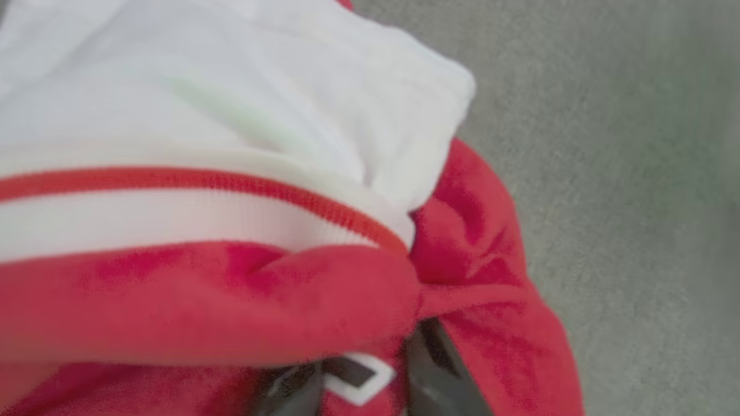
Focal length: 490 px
Find the distance between pixel (738,66) and the camera.
(A) 0.286 meters
(B) 0.134 meters
(A)
How far does the camera sit from pixel (738,144)?
(A) 0.414 meters
(B) 0.264 meters
(B)
Can you tell how far pixel (648,337) is from the camera?
(A) 0.809 meters
(B) 0.202 meters
(C) 1.620 meters
(D) 0.404 meters
(B)
Estimate how far from the lens pixel (567,250) is.
(A) 0.776 meters
(B) 0.390 meters
(C) 0.196 meters
(C)
Tell me the distance between pixel (567,250) and pixel (648,337).
(A) 0.101 meters
(B) 0.026 meters
(C) 0.052 meters
(C)
Let me know whether pixel (622,132) is farther from the camera than 0.1 meters.
(A) Yes
(B) No
(A)
Along the viewing direction, how far away is pixel (681,151)?
(A) 0.149 meters
(B) 0.091 meters
(C) 0.393 meters
(D) 0.242 meters
(D)
Pixel (738,144) is how far from pixel (738,66)?
(A) 0.115 meters
(B) 0.055 meters
(C) 0.241 meters
(B)
